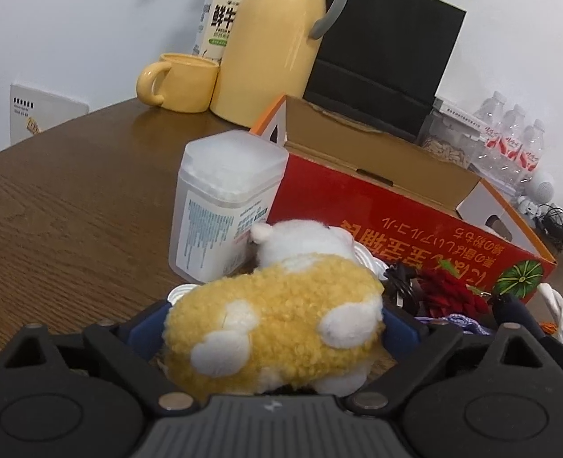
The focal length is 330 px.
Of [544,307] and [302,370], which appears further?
[544,307]

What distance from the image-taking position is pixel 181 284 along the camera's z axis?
0.20 meters

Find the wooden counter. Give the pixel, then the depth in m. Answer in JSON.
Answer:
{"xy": [31, 228], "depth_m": 0.185}

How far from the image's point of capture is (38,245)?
177 mm

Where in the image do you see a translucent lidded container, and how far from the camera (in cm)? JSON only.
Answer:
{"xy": [226, 200], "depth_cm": 16.1}

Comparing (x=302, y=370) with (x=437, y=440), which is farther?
(x=302, y=370)

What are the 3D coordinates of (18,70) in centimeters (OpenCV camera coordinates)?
(-89.3, -53.6, 76.8)

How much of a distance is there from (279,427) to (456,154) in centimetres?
61.8

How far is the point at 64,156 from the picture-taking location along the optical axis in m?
0.27

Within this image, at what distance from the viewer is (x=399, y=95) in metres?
0.54

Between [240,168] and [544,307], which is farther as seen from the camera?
[544,307]

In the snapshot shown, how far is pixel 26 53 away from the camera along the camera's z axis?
736 mm

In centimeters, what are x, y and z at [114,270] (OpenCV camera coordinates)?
(-10.3, 2.6, 18.6)

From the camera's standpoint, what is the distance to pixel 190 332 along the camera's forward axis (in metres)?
0.10

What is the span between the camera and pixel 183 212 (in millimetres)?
175

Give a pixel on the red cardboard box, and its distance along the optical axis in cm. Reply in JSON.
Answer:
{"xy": [400, 228], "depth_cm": 25.2}

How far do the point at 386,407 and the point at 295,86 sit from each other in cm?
47.3

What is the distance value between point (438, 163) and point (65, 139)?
487mm

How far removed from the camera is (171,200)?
26.7 cm

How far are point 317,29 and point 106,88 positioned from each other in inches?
25.48
